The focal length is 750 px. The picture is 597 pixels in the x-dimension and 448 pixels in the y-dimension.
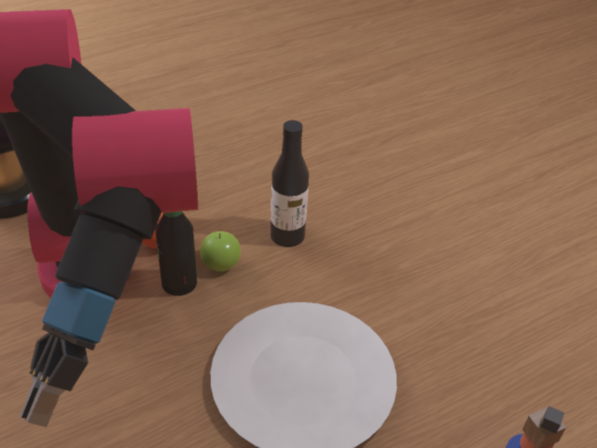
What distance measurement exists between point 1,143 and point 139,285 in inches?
12.66

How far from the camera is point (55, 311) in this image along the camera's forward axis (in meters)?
0.751

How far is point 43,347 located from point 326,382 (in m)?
0.439

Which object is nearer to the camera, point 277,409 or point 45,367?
point 45,367

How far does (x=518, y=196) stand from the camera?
139.5cm

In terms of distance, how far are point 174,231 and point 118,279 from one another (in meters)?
0.355

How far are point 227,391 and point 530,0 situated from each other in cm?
144.6

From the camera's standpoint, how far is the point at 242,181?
1.390 metres

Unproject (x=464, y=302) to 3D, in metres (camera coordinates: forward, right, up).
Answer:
(1.196, 0.265, -0.126)

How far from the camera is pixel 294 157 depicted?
1.155 m

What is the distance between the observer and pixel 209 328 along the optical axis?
113.6 cm

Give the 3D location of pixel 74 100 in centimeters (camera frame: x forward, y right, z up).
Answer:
(75.9, -22.8, 12.6)

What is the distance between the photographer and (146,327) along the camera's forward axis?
113.2 centimetres

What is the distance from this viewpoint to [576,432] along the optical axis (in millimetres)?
1032

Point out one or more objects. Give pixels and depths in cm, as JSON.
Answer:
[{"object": "block", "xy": [552, 419], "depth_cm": 87.8}, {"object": "plate", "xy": [303, 378], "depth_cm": 107.2}, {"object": "cube", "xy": [539, 432], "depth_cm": 89.1}, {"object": "bottle", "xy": [176, 253], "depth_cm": 111.4}]

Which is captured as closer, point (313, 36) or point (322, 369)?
point (322, 369)

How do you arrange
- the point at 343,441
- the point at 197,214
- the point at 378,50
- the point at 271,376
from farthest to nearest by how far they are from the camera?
the point at 378,50 → the point at 197,214 → the point at 271,376 → the point at 343,441

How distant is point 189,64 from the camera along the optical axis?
5.500ft
